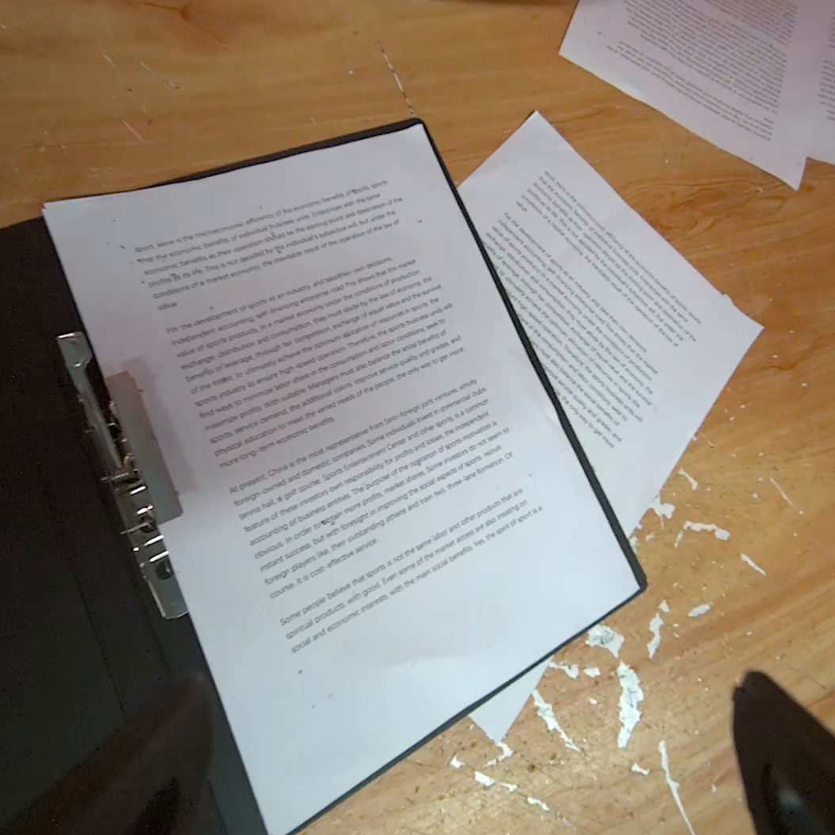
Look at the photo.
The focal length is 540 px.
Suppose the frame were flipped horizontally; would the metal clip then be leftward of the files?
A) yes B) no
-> B) no
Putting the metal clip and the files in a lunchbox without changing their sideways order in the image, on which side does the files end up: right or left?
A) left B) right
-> B) right
